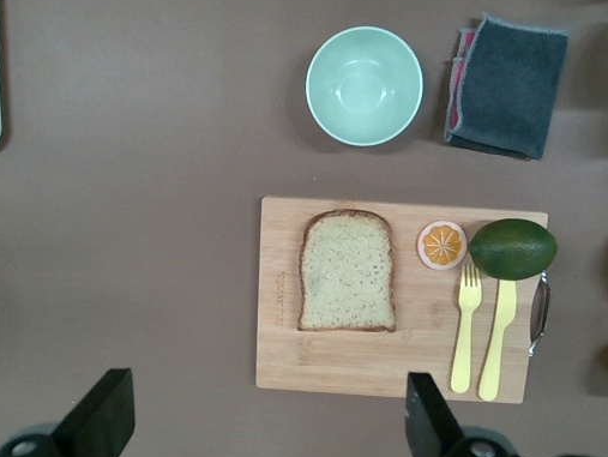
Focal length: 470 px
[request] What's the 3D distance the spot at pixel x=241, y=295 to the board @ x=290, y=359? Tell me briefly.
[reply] Roughly 0.098 metres in a straight line.
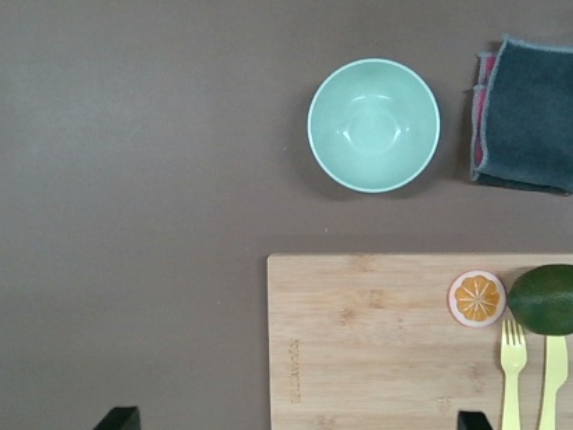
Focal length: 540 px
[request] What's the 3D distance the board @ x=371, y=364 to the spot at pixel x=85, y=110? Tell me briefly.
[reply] Roughly 0.391 metres in a straight line.
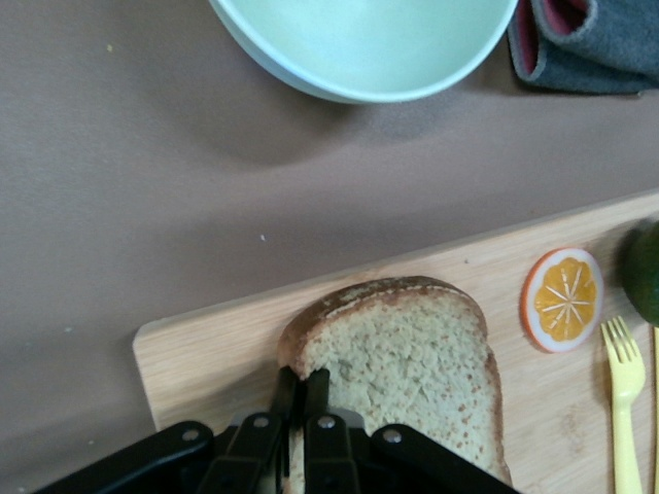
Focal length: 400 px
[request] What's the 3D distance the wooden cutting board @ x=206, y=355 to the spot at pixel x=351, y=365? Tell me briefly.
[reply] Roughly 0.059 metres in a straight line.
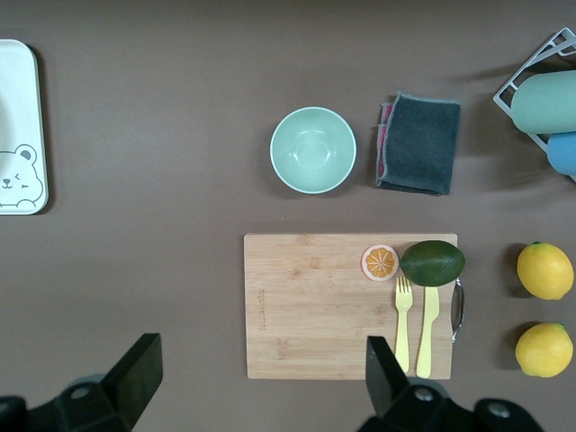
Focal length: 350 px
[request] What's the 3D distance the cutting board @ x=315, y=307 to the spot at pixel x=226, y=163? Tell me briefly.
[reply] Roughly 0.266 metres in a straight line.
